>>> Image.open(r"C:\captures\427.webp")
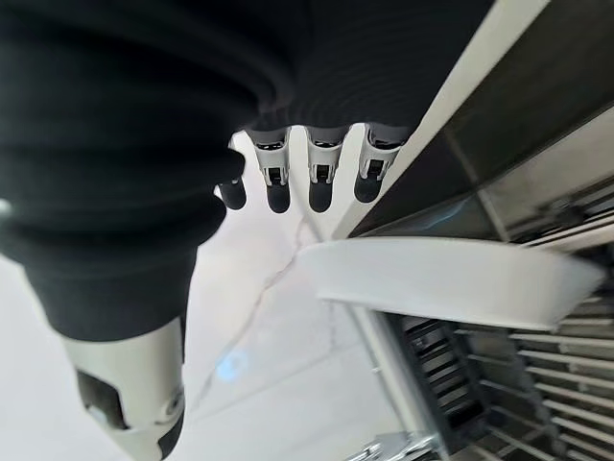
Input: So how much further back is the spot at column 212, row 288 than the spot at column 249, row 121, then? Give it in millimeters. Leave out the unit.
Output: 500
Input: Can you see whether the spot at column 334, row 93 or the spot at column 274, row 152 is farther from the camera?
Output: spot at column 274, row 152
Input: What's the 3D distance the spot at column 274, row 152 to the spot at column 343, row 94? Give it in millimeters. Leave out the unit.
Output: 66
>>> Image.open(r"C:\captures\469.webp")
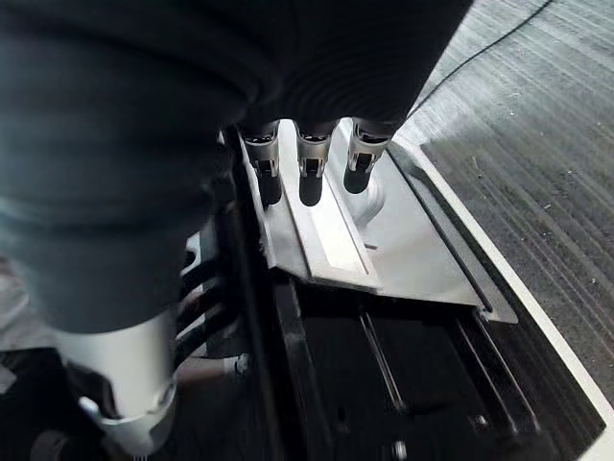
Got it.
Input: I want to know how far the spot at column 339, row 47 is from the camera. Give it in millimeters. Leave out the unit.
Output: 62
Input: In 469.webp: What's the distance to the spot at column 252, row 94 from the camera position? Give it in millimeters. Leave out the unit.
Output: 62
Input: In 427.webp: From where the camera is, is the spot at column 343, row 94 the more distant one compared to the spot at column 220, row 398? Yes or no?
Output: No
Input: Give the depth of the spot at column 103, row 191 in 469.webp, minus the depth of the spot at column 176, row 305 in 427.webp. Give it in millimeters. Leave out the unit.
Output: -24
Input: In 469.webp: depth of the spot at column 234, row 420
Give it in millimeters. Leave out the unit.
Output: 112
